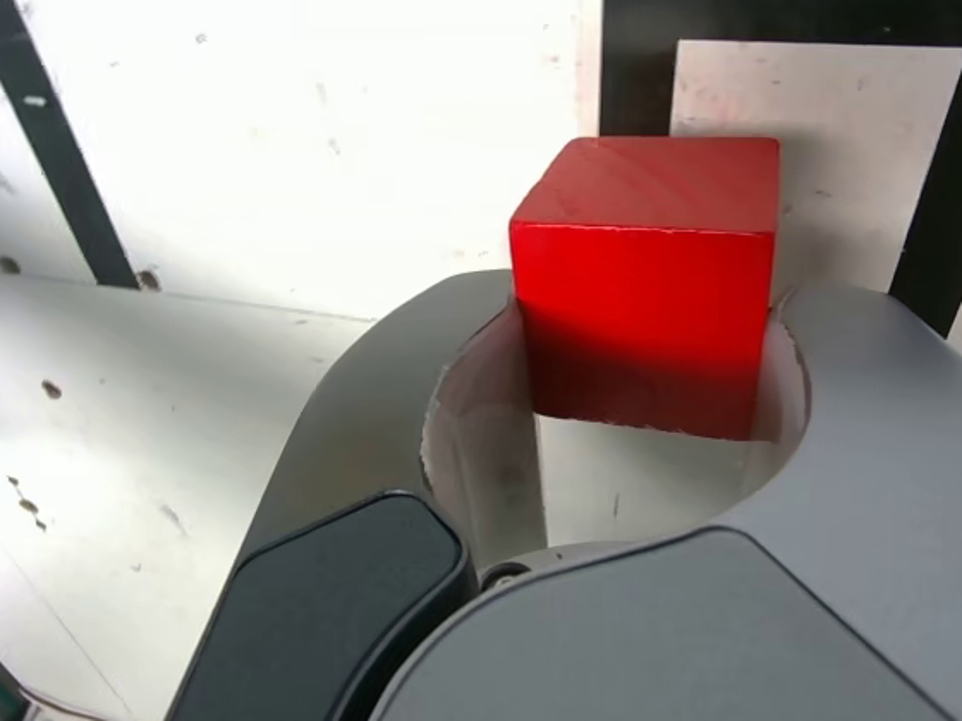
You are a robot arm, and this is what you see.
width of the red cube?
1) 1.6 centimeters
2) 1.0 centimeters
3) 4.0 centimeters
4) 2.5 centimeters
3) 4.0 centimeters
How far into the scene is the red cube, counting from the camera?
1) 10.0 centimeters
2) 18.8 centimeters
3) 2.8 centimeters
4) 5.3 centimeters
1) 10.0 centimeters
